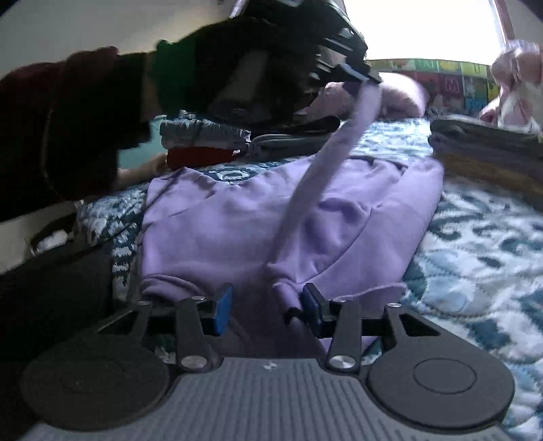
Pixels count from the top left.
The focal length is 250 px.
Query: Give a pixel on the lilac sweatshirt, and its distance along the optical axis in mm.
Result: (258, 220), 274 millimetres
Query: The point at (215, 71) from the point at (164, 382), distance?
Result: About 175 millimetres.
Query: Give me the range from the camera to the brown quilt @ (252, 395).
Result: This image doesn't seem to have a brown quilt in it.
